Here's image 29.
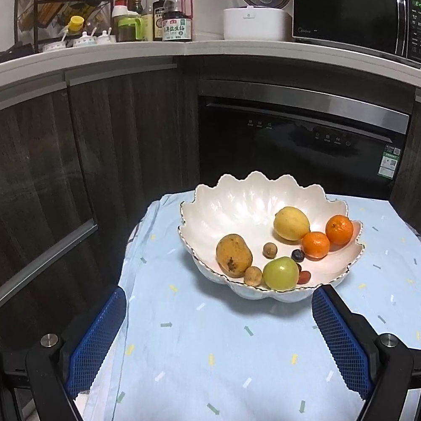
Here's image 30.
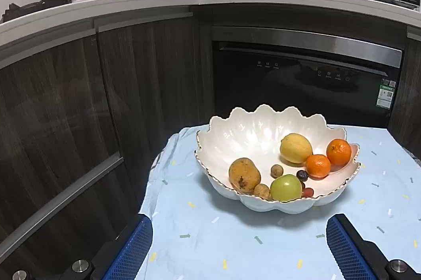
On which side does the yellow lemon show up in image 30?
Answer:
right
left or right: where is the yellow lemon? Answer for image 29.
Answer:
right
